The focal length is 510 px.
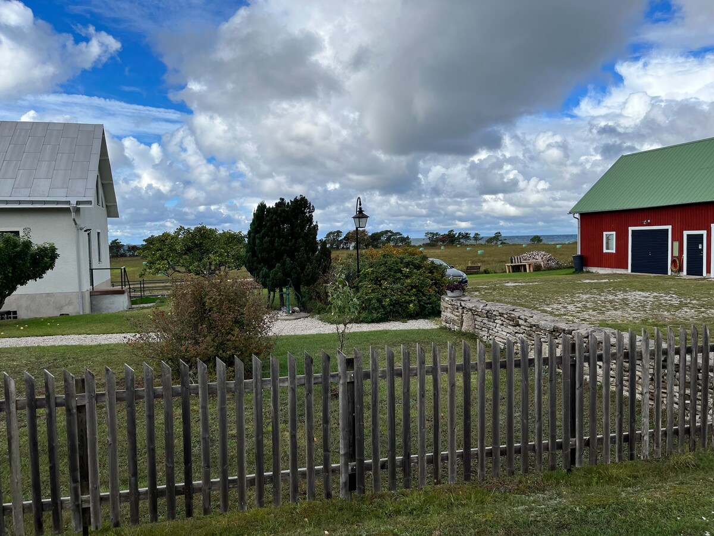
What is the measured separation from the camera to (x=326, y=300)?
1778cm

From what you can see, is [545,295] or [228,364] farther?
[545,295]

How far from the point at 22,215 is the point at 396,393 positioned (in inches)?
675

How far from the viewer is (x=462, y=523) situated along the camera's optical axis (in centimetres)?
381

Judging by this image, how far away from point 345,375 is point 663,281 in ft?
73.1

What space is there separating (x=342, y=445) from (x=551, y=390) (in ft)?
6.82

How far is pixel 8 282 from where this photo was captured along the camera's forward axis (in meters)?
15.7

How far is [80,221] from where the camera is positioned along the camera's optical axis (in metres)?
19.3

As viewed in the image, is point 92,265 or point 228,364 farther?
point 92,265

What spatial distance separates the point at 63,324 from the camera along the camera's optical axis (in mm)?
15945

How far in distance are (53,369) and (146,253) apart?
2049cm

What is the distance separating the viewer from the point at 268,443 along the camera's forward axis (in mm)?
6305

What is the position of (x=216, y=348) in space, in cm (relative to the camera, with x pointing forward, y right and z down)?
(845, -232, 132)

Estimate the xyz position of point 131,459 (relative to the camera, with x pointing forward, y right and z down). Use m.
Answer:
(4.11, -1.80, 1.53)

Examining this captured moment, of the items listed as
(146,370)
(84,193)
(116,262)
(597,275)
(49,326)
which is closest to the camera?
(146,370)

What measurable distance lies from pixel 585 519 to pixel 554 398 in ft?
4.23

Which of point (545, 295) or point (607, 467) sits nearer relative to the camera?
point (607, 467)

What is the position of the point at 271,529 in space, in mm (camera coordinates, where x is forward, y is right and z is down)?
(3967, -660, 2018)

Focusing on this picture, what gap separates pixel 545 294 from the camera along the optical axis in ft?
60.4

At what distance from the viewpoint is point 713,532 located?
3.61 m

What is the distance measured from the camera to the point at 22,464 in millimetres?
5520

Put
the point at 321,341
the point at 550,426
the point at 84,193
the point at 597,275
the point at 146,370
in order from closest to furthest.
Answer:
the point at 146,370 < the point at 550,426 < the point at 321,341 < the point at 84,193 < the point at 597,275

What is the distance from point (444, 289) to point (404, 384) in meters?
12.3
